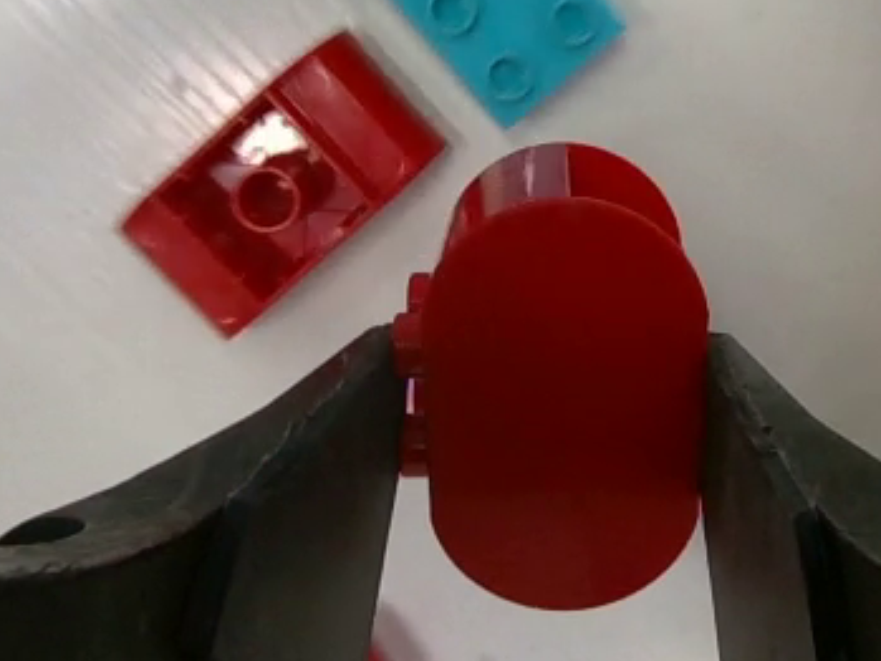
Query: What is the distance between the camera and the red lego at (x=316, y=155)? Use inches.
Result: The red lego at (x=316, y=155) sits about 7.8 inches away.
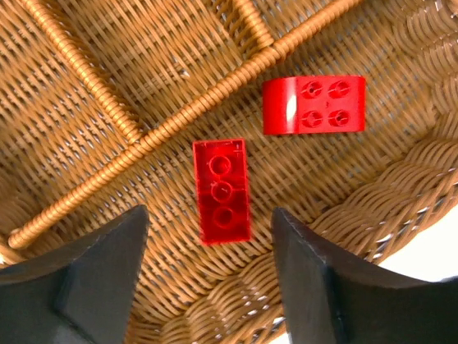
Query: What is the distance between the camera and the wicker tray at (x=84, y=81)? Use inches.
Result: The wicker tray at (x=84, y=81) sits about 6.2 inches away.
